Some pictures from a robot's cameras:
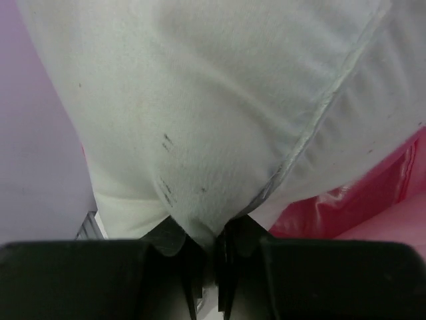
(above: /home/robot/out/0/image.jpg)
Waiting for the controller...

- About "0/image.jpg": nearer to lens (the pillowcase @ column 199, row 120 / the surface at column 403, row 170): The pillowcase @ column 199, row 120
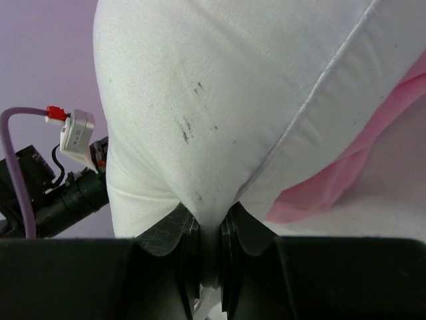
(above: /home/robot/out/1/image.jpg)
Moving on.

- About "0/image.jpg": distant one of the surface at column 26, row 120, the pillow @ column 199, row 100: The surface at column 26, row 120
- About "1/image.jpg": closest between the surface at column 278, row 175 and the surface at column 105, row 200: The surface at column 278, row 175
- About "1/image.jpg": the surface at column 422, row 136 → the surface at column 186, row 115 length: 25cm
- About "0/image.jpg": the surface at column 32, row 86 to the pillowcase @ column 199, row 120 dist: 54cm
